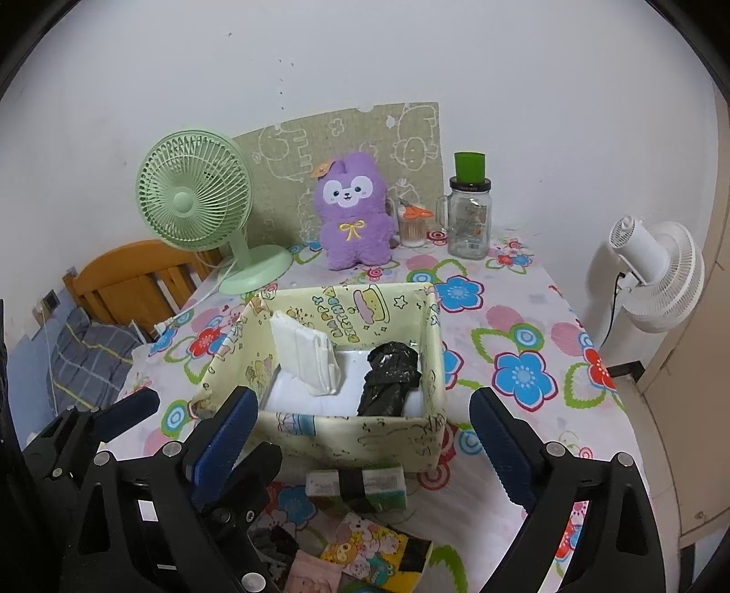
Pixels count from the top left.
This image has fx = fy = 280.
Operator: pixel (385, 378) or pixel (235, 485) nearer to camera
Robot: pixel (235, 485)
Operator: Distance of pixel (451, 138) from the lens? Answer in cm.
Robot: about 46.5 centimeters
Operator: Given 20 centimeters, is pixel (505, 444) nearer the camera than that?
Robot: yes
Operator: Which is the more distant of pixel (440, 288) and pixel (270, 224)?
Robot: pixel (270, 224)
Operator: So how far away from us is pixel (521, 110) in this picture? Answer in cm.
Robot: about 39.5 centimeters
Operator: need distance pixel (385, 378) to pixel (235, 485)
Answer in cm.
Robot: about 18.7 centimeters
